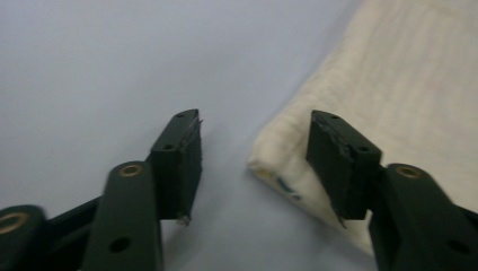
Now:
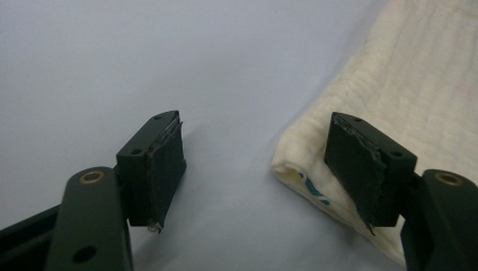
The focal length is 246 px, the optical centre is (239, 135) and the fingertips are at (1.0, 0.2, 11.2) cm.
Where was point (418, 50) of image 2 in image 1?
[394, 45]
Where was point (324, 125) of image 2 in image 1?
[300, 122]
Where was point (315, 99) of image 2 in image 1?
[292, 97]
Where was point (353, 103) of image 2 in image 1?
[328, 100]
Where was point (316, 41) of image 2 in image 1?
[296, 39]
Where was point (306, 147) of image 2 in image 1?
[281, 144]
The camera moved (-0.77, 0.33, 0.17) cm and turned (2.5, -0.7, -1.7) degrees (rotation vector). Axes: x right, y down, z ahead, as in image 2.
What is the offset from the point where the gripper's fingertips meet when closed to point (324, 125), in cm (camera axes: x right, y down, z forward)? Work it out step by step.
In image 1: (300, 122)
Lens distortion: small
Corrected for the turn = (300, 122) rotated by (-2.5, 0.7, 1.7) degrees = (303, 135)
Disparity in x = 303 − 324 = -21 px
Pixels from centre = 303 − 239 = 64 px
Depth = (focal length × move right − pixels from centre × move ahead) ÷ disparity = (246 × (-0.77) − 64 × 0.17) ÷ (-21) = (-189.42 − 10.88) ÷ (-21) = -200.3 ÷ (-21) = 9.5 cm
Right of the camera = (x − centre x) × depth ÷ focal length = (324 − 239) × 9.5 ÷ 246 = 3.3 cm
Down from the camera = (y − centre y) × depth ÷ focal length = (125 − 135) × 9.5 ÷ 246 = -0.4 cm
From the fingertips = (right, down, depth) − fingertips = (3.3, -0.4, 9.5) − (1.0, 0.2, 11.2) = (2.3, -0.6, -1.7) cm
Between the fingers? maybe
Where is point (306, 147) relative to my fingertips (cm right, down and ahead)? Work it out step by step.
In image 1: (281, 144)
Lens distortion: small
Corrected for the turn = (281, 144) rotated by (-2.5, 0.7, 1.7) degrees = (284, 156)
Disparity in x = 284 − 306 = -22 px
Pixels from centre = 284 − 239 = 45 px
Depth = (focal length × move right − pixels from centre × move ahead) ÷ disparity = (246 × (-0.77) − 45 × 0.17) ÷ (-22) = (-189.42 − 7.65) ÷ (-22) = -197.07 ÷ (-22) = 9.0 cm
Right of the camera = (x − centre x) × depth ÷ focal length = (306 − 239) × 9.0 ÷ 246 = 2.5 cm
Down from the camera = (y − centre y) × depth ÷ focal length = (147 − 135) × 9.0 ÷ 246 = 0.4 cm
From the fingertips = (right, down, depth) − fingertips = (2.5, 0.4, 9.0) − (1.0, 0.2, 11.2) = (1.5, 0.2, -2.2) cm
Between the fingers? yes
